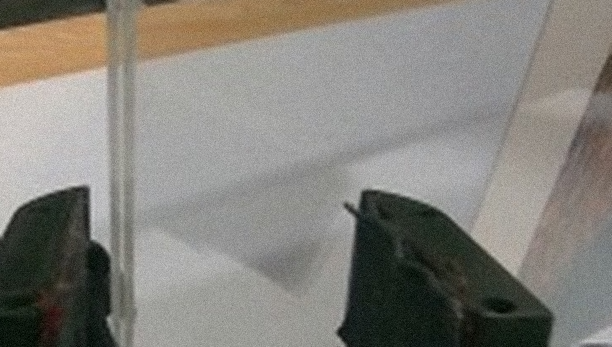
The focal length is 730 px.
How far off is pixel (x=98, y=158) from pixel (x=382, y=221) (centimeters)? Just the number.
23.4
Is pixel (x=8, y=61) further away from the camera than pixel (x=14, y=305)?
yes
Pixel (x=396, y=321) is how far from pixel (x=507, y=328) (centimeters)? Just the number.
1.7
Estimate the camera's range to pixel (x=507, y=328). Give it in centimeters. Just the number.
7.7
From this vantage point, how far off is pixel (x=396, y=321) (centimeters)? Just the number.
9.1
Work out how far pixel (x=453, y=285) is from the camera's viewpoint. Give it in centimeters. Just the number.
8.2
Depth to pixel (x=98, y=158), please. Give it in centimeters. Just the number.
30.9
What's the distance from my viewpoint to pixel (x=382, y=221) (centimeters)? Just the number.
9.7
